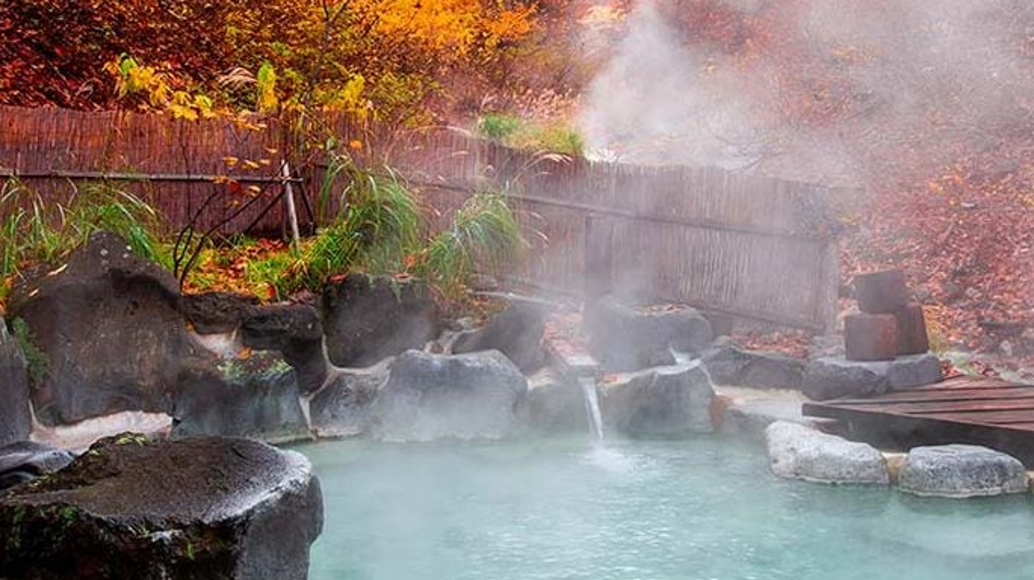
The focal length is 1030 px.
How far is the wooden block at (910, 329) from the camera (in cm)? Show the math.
Edge pixels: (910, 302), (915, 355)
True size ≈ 37.8 cm
Size in the image = √((915 - 910)² + (355 - 302)²) = 53 px
Distance from the camera = focal length · true size / size in the image = 1030 · 37.8 / 53 = 734.6 cm
